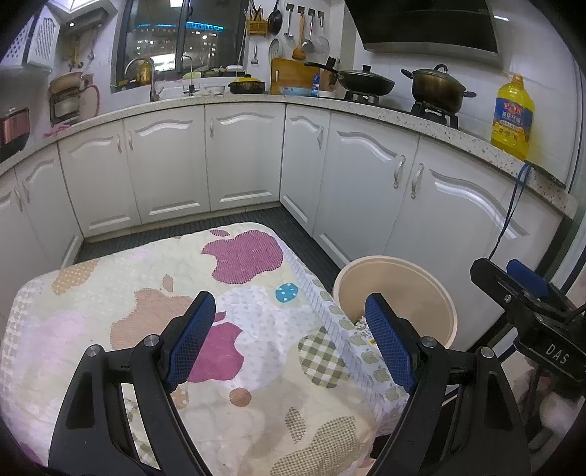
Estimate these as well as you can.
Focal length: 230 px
Tell me how far into the scene point x=217, y=87 sits, measured from the camera.
(1) 125.4 centimetres (2) 203.2 centimetres
Answer: 1
Compare the depth of point x=361, y=204 and the patterned cloth at x=256, y=374; which is closer to the camera?
(1) point x=361, y=204 (2) the patterned cloth at x=256, y=374
Answer: 2
What's the depth to point x=190, y=144?
(1) 106.7 centimetres (2) 22.9 centimetres (3) 49.5 centimetres
Answer: 1
Of point x=146, y=119 and point x=233, y=136, is the latter farther from the camera?
(1) Yes (2) No
Answer: 1
Point x=155, y=89 — depth?
(1) 231.9 centimetres (2) 109.3 centimetres (3) 51.5 centimetres (4) 492.1 centimetres
Answer: 2
camera to point x=178, y=215 distance pls
(1) 126.7 centimetres (2) 290.1 centimetres (3) 191.7 centimetres
Answer: 1
